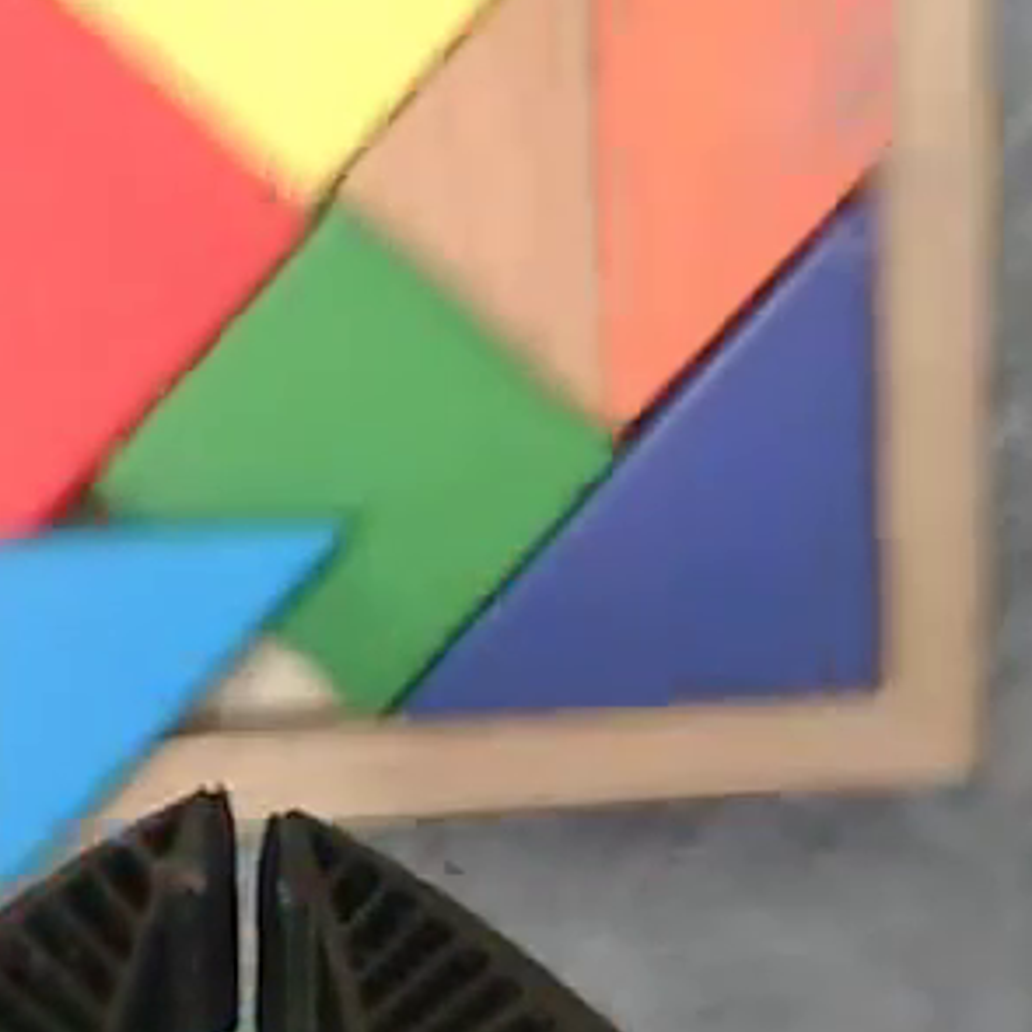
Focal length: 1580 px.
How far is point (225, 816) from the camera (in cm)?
12.6
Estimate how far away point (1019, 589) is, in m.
0.168
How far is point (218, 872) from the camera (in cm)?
11.9
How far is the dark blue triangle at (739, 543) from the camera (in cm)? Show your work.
Physical size ≈ 3.4 cm
Edge pixels: (628, 447), (876, 663)
Apparent size = sqrt((876 - 628)^2 + (663 - 447)^2) = 329 px
Distance from the camera = focal length * physical size / apparent size = 1580 * 3.4 / 329 = 16.3 cm
